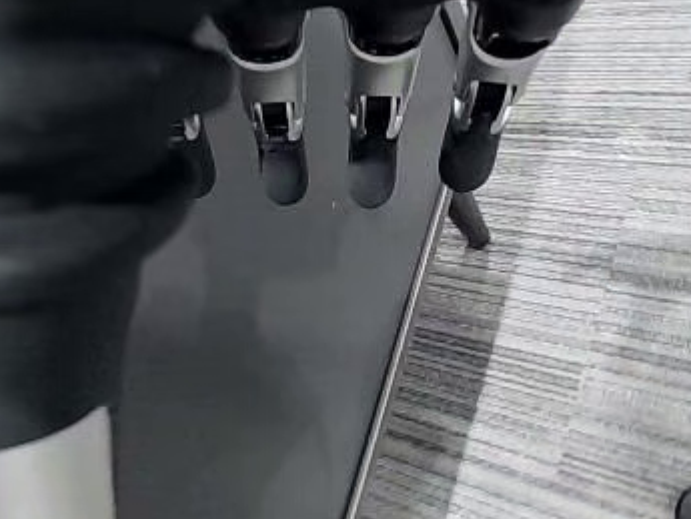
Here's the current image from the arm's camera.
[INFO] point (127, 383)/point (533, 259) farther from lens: point (533, 259)
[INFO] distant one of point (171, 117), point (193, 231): point (193, 231)
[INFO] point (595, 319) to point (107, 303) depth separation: 52.2cm
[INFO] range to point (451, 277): 66.2cm
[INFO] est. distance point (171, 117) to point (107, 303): 2.2cm
